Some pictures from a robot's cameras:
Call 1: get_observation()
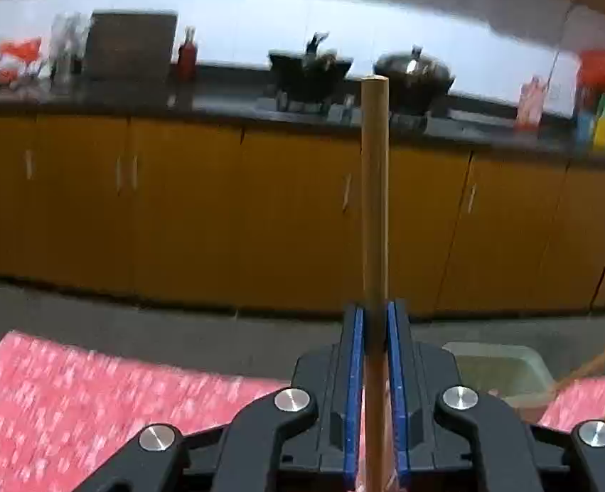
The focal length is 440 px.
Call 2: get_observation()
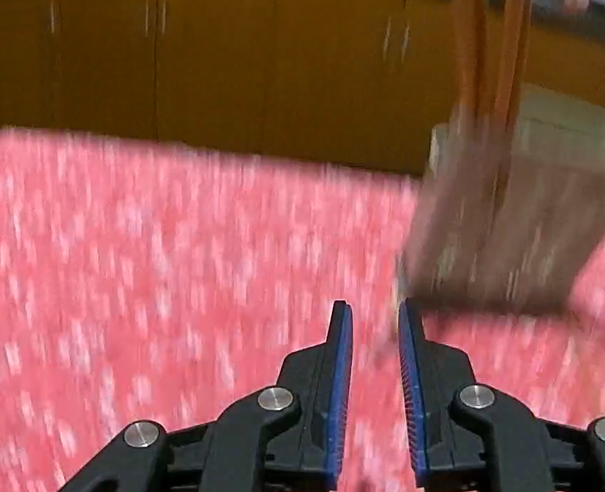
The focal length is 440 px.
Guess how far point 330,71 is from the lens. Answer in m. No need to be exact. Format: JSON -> {"estimate_m": 1.3}
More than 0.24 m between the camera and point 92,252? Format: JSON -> {"estimate": true}
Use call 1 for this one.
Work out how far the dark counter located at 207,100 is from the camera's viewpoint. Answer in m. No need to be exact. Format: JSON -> {"estimate_m": 1.4}
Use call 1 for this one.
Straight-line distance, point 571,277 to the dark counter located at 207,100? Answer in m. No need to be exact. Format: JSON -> {"estimate_m": 1.6}
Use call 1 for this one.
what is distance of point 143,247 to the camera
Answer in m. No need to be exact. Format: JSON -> {"estimate_m": 1.5}
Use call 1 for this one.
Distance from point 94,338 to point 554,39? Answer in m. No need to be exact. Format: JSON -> {"estimate_m": 2.4}
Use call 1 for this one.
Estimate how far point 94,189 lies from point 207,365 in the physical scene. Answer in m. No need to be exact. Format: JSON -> {"estimate_m": 0.7}
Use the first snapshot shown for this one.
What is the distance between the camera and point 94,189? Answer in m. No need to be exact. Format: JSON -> {"estimate_m": 1.4}
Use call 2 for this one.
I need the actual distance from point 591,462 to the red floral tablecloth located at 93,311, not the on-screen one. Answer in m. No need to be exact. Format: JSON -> {"estimate_m": 0.3}
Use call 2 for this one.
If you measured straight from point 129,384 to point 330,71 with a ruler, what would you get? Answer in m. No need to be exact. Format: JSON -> {"estimate_m": 1.3}
